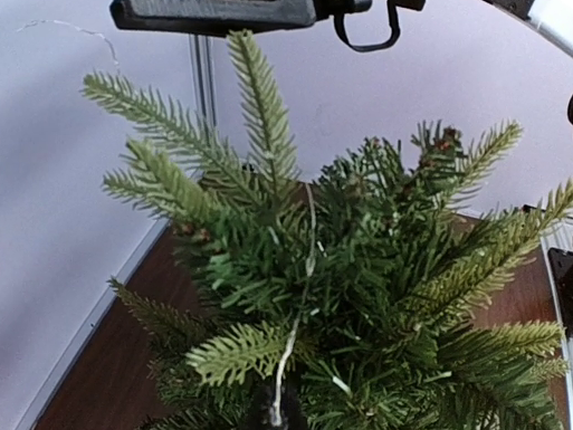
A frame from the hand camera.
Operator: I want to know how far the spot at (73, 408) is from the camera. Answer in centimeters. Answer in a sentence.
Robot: The spot at (73, 408) is at a depth of 39.5 cm.
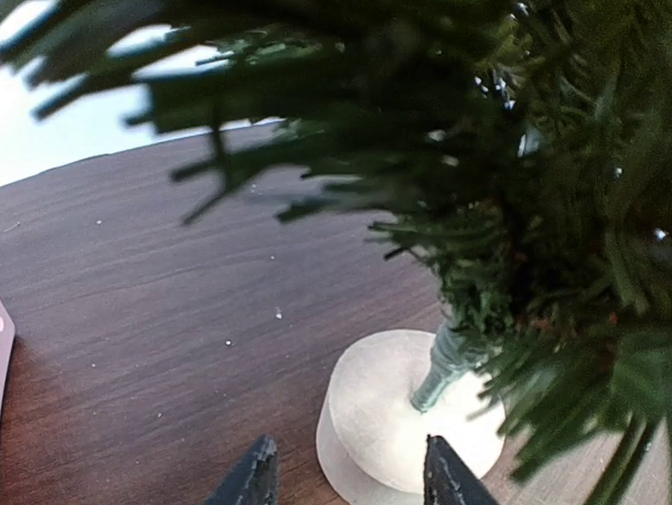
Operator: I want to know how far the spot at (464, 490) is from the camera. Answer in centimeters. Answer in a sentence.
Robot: The spot at (464, 490) is at a depth of 6.2 cm.
